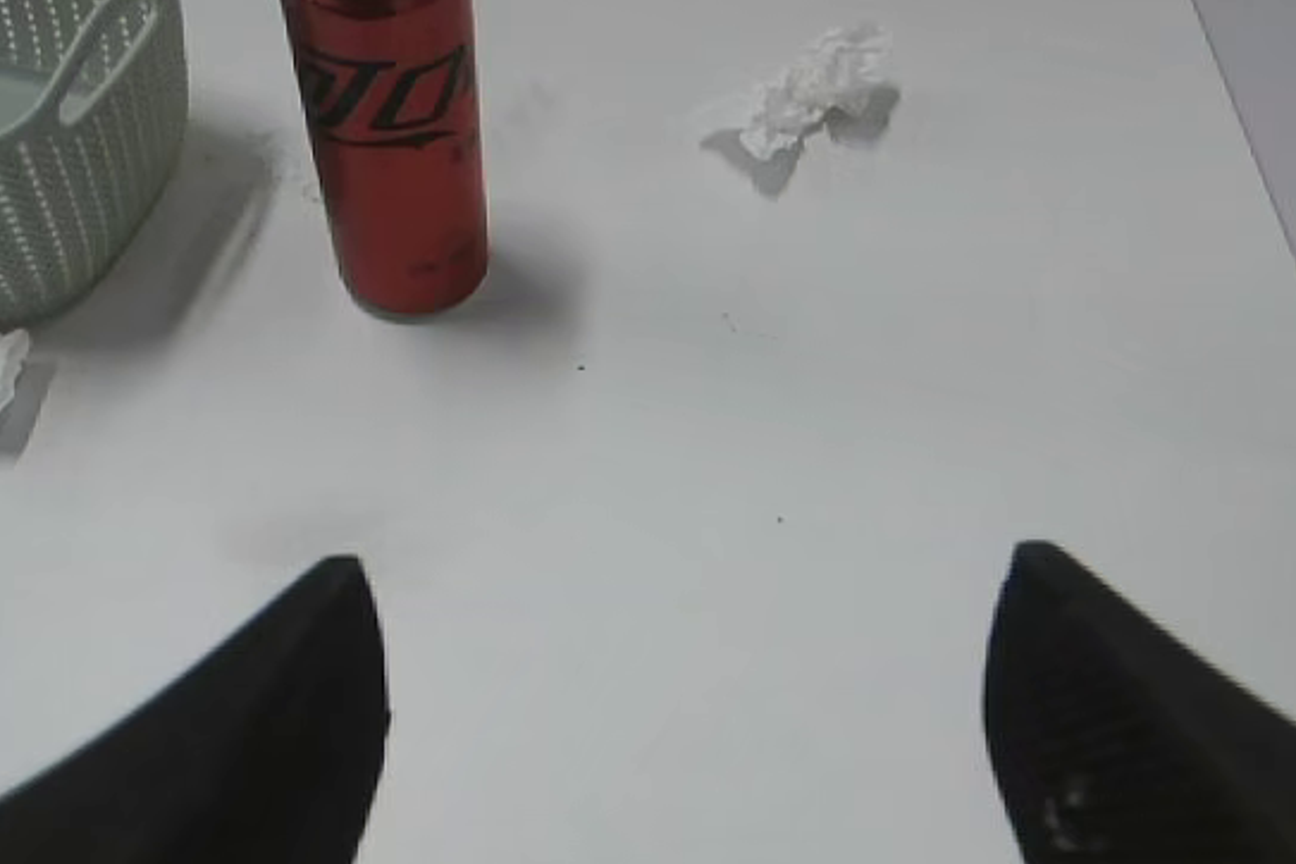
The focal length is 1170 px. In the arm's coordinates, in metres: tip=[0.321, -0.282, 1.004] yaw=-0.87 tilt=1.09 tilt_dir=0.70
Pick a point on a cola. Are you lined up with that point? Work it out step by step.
Cola: pixel (390, 108)
Going straight down, the gripper lands: below the picture
Offset right in the picture ~ -0.089 m
Offset up in the picture ~ 0.243 m
Picture right, in the arm's axes = (cos(yaw), sin(yaw)) = (cos(-0.87), sin(-0.87)) = (0.645, -0.764)
Picture up, in the arm's axes = (-sin(yaw), cos(yaw)) = (0.764, 0.645)
Move = offset right * picture right + offset up * picture up = -0.089 * (0.645, -0.764) + 0.243 * (0.764, 0.645) = (0.128, 0.225) m
Target = tip + move = (0.321, -0.282) + (0.128, 0.225) = (0.449, -0.057) m
Length of the move = sqrt(0.128**2 + 0.225**2) = 0.259 m
Lined up (within 0.02 m)? 0.259 >= 0.02, so no
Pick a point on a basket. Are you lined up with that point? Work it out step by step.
Basket: pixel (46, 137)
Going straight down, the gripper lands: below the picture
Offset right in the picture ~ -0.198 m
Offset up in the picture ~ 0.242 m
Picture right, in the arm's axes = (cos(yaw), sin(yaw)) = (cos(-0.87), sin(-0.87)) = (0.645, -0.764)
Picture up, in the arm's axes = (-sin(yaw), cos(yaw)) = (0.764, 0.645)
Move = offset right * picture right + offset up * picture up = -0.198 * (0.645, -0.764) + 0.242 * (0.764, 0.645) = (0.057, 0.307) m
Target = tip + move = (0.321, -0.282) + (0.057, 0.307) = (0.378, 0.025) m
Length of the move = sqrt(0.057**2 + 0.307**2) = 0.312 m
Lined up (within 0.02 m)? 0.312 >= 0.02, so no
